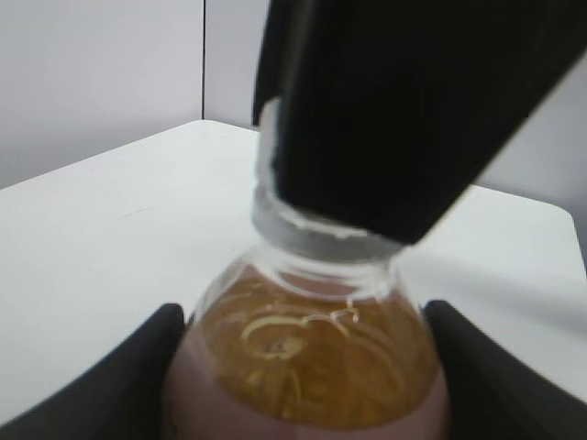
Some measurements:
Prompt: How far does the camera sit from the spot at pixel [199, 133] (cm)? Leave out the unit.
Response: 62.1

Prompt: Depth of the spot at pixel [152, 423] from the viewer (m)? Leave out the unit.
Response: 0.096

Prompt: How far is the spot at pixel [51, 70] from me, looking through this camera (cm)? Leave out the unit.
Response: 50.5

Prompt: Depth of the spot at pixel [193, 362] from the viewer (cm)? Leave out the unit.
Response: 9.8

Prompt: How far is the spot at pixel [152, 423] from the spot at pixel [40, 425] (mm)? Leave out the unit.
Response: 30

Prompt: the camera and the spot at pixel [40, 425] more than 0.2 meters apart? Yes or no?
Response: no

